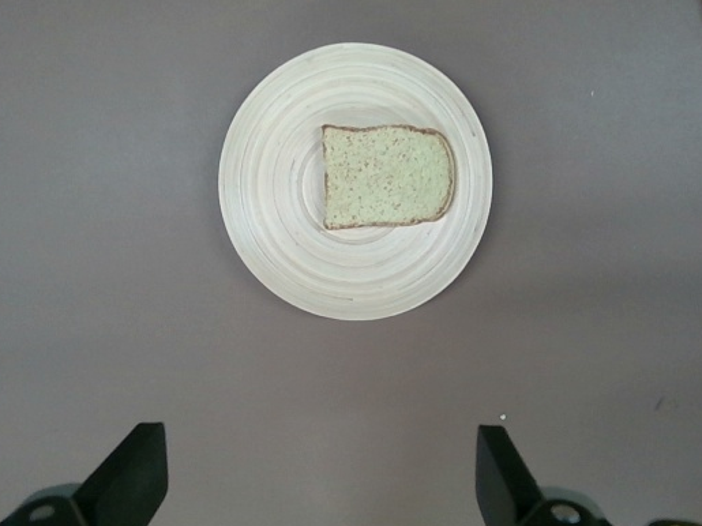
- Compute the depth of the plate @ x=267, y=195 in camera coordinates.
A) 117.9 cm
B) 60.8 cm
- B)
- Could you check if the surface at x=104, y=47 is closer to the camera than 100 cm?
A) No
B) Yes
- B)
- Work out how far the surface at x=556, y=416 is from the camera's viewpoint.
A) 64.9 cm
B) 108.0 cm
C) 39.0 cm
- A)
- How much is the distance from the surface at x=520, y=371 to the plate @ x=267, y=195?
A) 17.6 cm
B) 36.9 cm
C) 77.2 cm
- B)
- From the camera's point of view, is the surface at x=301, y=115 more than 31 cm away?
A) No
B) Yes
- B)
- the camera and the surface at x=387, y=215 more than 77 cm apart?
A) Yes
B) No
- B)
- In the actual world, the surface at x=556, y=416 is how far from the surface at x=301, y=115?
A) 47.4 cm
B) 135.6 cm
C) 80.2 cm
D) 229.5 cm
- A)
